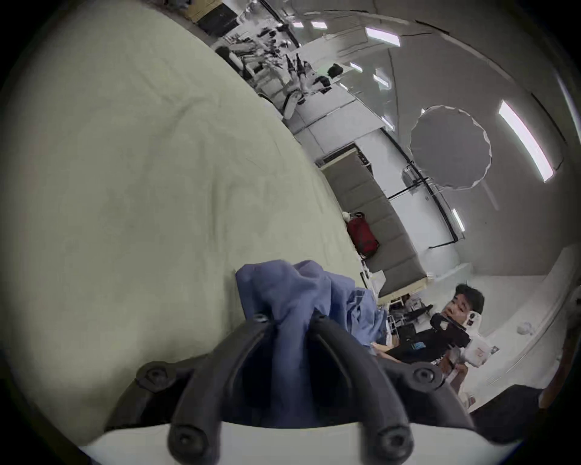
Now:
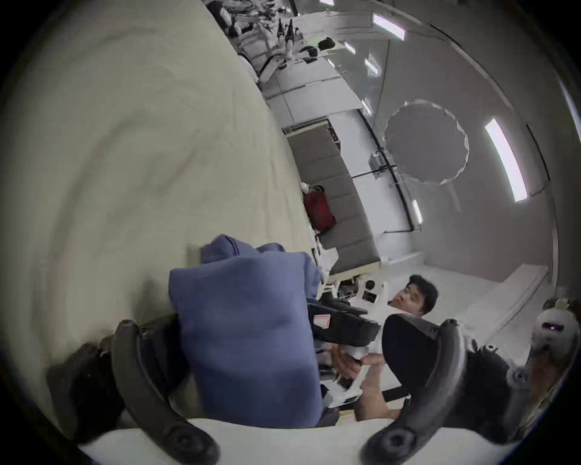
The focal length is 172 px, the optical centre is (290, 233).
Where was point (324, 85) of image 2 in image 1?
[344, 111]
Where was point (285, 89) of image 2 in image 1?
[309, 122]
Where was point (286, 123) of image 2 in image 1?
[316, 156]
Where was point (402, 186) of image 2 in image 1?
[439, 196]
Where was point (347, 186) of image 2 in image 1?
[385, 208]
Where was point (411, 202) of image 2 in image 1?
[450, 211]
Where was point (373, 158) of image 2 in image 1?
[406, 173]
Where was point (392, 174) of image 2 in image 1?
[427, 186]
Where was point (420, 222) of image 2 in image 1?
[463, 230]
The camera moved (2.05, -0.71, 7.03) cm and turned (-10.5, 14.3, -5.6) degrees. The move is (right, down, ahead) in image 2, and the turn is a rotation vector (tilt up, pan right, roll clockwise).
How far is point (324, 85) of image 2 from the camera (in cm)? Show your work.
Match in image 1: (344, 111)
Lens distortion: too large to triangulate
Depth by eye ~ 240.9 cm
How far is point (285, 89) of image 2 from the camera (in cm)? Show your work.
Match in image 1: (309, 122)
Lens distortion: too large to triangulate
Depth by eye ~ 258.9 cm
